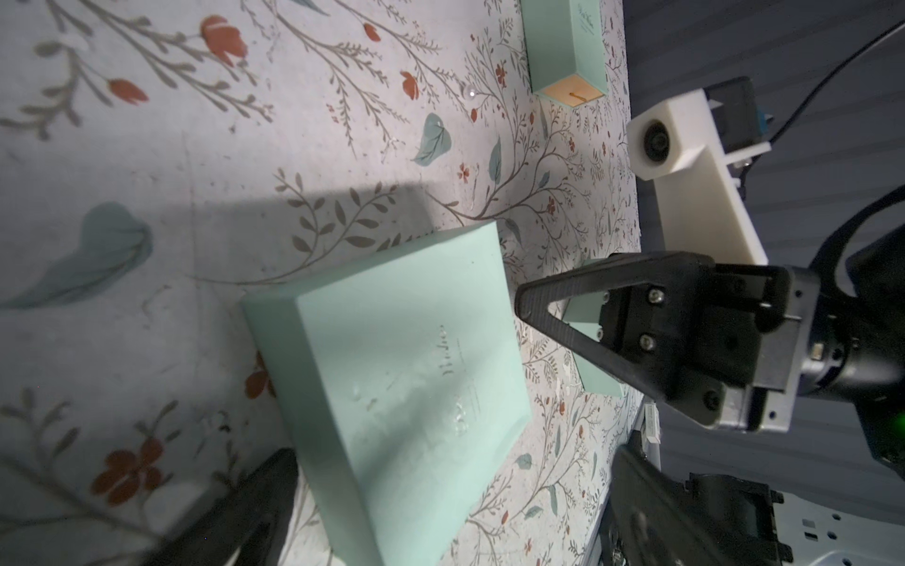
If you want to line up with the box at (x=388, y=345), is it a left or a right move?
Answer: left
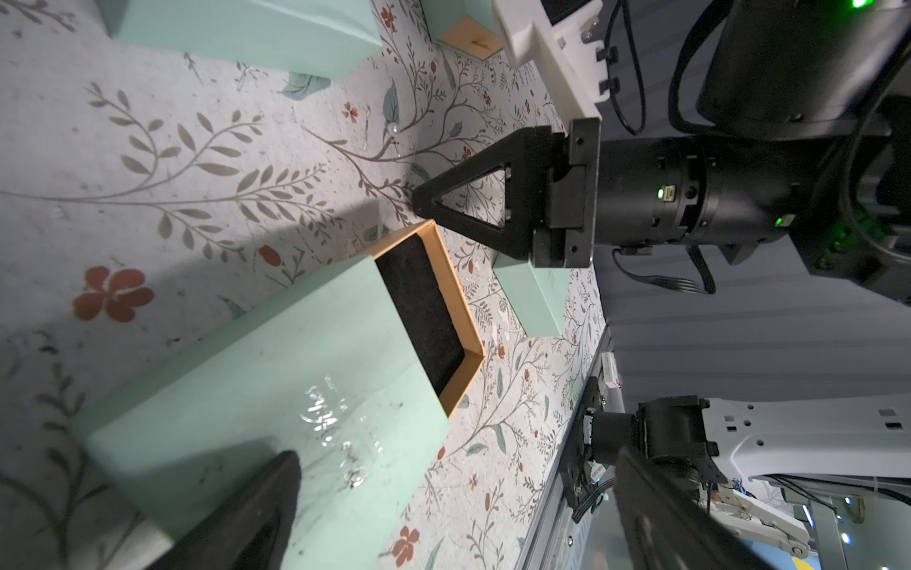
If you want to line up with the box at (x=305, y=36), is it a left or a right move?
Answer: left
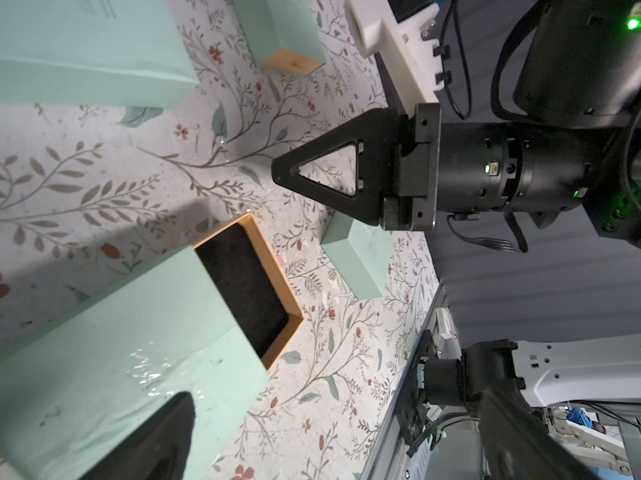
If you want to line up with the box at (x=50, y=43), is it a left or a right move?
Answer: left
